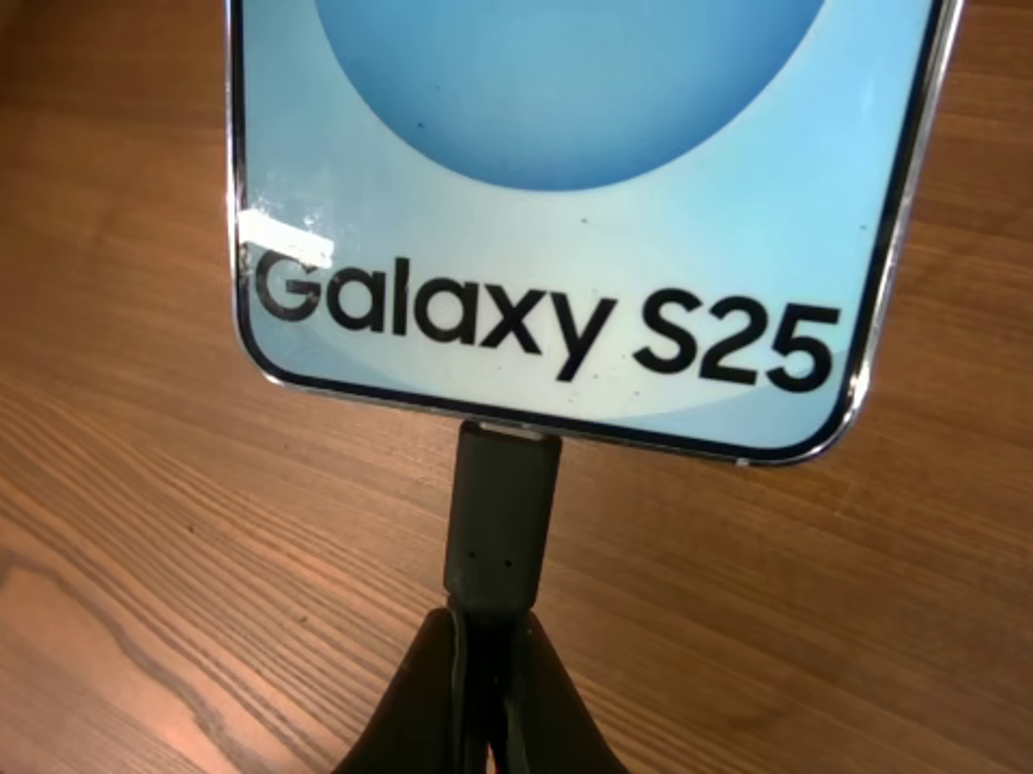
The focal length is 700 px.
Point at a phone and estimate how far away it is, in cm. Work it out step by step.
Position in the image: (569, 194)
Opposite edges: (233, 232), (902, 232)
Size in pixels = 902 − 233 = 669 px
Physical size ≈ 6.5 cm
Depth = focal length × physical size / size in pixels = 700 × 6.5 / 669 = 6.8 cm
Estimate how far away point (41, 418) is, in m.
0.53
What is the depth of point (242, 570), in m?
0.43
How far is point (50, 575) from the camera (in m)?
0.48
